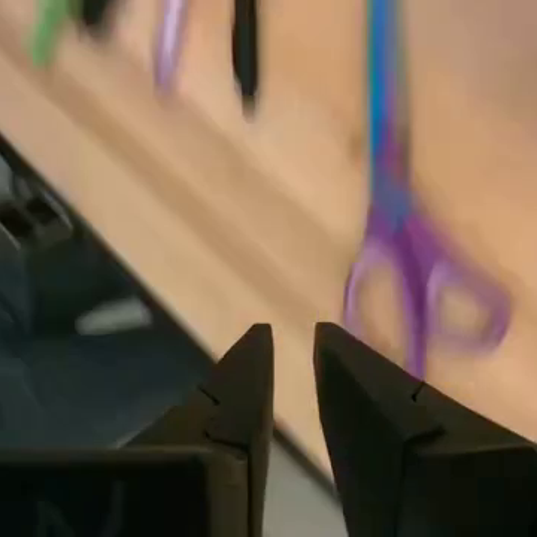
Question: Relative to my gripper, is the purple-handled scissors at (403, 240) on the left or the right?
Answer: right

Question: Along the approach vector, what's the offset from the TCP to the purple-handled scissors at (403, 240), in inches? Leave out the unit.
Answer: 4.8

